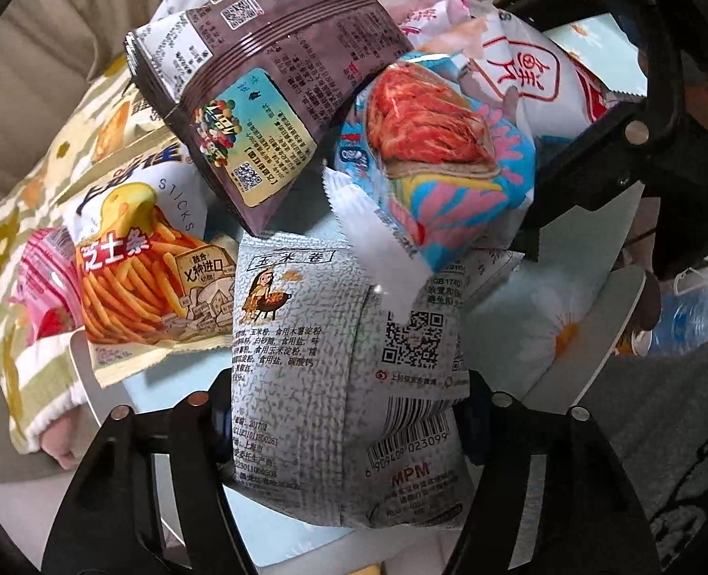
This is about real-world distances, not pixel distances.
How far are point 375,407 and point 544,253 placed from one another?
0.137 metres

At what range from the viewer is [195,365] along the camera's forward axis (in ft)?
0.529

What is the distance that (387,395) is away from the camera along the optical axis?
0.068 metres

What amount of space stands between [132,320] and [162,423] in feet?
0.203

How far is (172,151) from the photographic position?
0.110m

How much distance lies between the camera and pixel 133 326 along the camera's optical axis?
0.344ft

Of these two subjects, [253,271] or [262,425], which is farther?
[253,271]

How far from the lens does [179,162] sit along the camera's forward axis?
11.1 cm

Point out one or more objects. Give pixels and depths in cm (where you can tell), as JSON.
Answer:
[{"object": "grey corn-roll bag", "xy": [341, 358], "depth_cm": 7.0}, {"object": "desk", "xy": [539, 338], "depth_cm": 13.3}, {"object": "kimchi-print bag", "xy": [435, 147]}]

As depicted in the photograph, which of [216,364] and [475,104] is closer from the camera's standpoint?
[475,104]

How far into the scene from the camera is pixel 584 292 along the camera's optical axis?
0.131m

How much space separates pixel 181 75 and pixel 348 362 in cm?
12.0

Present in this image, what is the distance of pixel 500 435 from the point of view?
2.52 inches

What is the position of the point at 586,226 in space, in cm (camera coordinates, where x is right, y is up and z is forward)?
(14.9, 3.6, 13.7)

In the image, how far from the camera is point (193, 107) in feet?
0.275

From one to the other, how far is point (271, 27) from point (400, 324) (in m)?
0.110

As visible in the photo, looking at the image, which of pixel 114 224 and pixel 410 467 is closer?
pixel 410 467

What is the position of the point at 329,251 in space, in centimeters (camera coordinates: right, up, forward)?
(-0.8, 1.2, 9.6)
